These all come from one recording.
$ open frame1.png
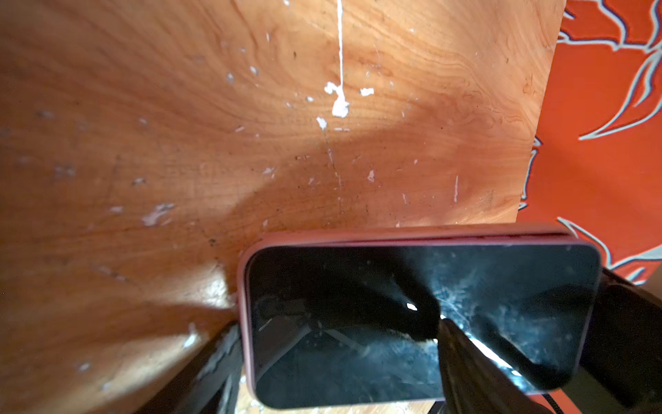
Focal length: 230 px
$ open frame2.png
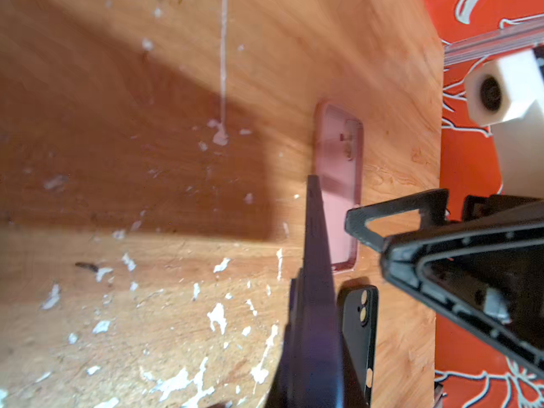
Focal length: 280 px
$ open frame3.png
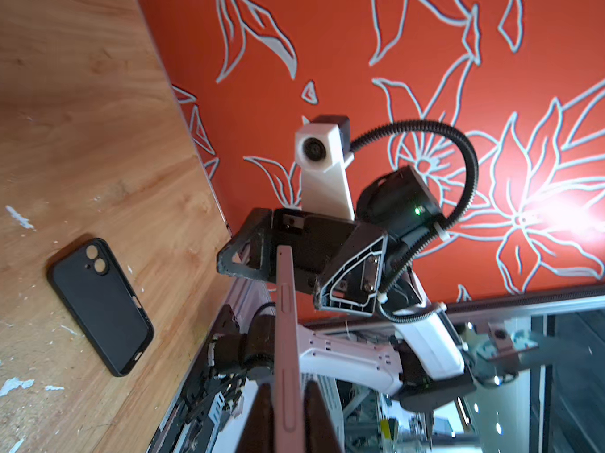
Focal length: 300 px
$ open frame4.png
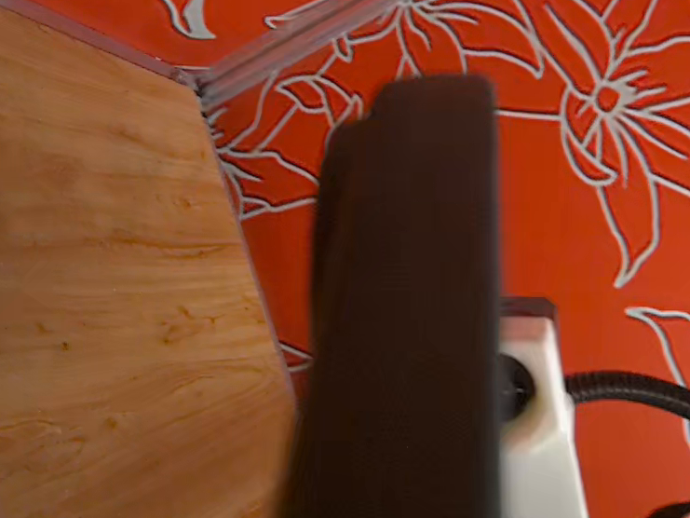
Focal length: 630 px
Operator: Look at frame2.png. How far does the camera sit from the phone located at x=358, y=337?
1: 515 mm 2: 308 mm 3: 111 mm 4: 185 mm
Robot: 2: 308 mm
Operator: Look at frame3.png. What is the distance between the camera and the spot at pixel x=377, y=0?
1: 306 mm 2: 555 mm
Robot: 2: 555 mm
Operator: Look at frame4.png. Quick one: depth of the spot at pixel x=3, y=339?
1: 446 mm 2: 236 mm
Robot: 1: 446 mm
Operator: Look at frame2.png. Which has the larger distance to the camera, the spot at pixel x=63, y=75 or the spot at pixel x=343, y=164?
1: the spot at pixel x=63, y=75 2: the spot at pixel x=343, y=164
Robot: 2: the spot at pixel x=343, y=164
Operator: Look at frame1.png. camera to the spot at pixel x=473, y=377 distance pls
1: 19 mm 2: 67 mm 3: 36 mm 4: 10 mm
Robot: 2: 67 mm
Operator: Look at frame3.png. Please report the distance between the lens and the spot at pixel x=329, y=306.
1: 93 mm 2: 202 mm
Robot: 2: 202 mm
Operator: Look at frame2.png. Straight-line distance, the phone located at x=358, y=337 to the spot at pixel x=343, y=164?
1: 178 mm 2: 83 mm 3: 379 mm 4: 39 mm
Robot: 1: 178 mm
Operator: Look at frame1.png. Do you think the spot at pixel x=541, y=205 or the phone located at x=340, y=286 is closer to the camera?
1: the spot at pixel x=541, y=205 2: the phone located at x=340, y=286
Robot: 2: the phone located at x=340, y=286
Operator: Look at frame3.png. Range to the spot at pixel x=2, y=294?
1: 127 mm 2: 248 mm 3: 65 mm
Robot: 2: 248 mm
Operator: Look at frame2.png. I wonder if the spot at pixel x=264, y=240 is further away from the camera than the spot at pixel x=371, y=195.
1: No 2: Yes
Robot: 1: No
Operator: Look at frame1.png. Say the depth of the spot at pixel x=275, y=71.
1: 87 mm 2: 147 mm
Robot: 1: 87 mm
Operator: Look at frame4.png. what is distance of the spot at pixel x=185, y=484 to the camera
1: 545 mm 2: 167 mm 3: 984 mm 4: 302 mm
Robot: 1: 545 mm
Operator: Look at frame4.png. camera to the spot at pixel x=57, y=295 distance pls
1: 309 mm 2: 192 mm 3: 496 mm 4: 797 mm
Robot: 3: 496 mm
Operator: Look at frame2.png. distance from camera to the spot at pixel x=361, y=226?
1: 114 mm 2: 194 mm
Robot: 2: 194 mm
